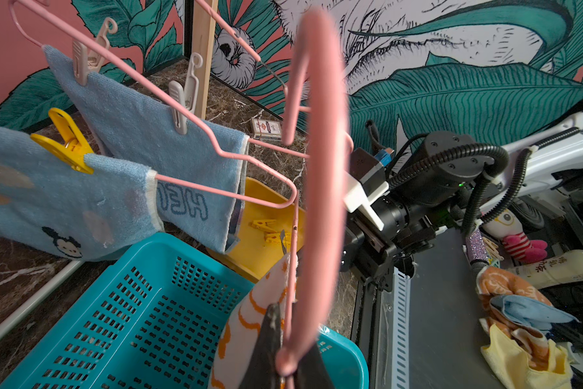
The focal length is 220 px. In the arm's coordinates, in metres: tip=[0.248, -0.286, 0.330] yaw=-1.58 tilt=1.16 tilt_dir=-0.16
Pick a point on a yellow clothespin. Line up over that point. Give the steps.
Yellow clothespin: pixel (71, 151)
Going straight down, the gripper lands at: (215, 355)
Gap right in the image ≈ -0.146 m
Gap up in the image ≈ 0.101 m
Image right, in the arm's axes = (cos(yaw), sin(yaw)) = (cos(-1.58), sin(-1.58)) = (-0.009, -1.000)
Image up, in the arm's axes = (-sin(yaw), cos(yaw)) = (1.000, -0.009)
Move = gap right × image right + gap up × image up = -0.146 × (-0.009, -1.000) + 0.101 × (1.000, -0.009) = (0.102, 0.145) m
New position = tip + move = (0.248, -0.286) + (0.102, 0.145) = (0.350, -0.141) m
Length of the move = √(0.102² + 0.145²) = 0.177 m
Already lined up (within 0.02 m)? 0.177 ≥ 0.02, so no
